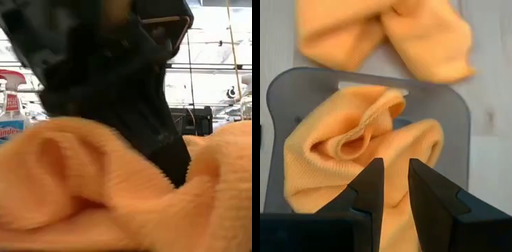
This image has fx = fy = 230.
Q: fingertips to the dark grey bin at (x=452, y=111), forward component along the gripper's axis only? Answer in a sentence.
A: Ignoring sideways offset, the dark grey bin at (x=452, y=111) is ahead of the fingertips along the gripper's pointing direction by 14.2 centimeters.
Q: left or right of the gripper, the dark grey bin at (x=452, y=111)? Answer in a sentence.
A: To center on the dark grey bin at (x=452, y=111), the arm must translate right.
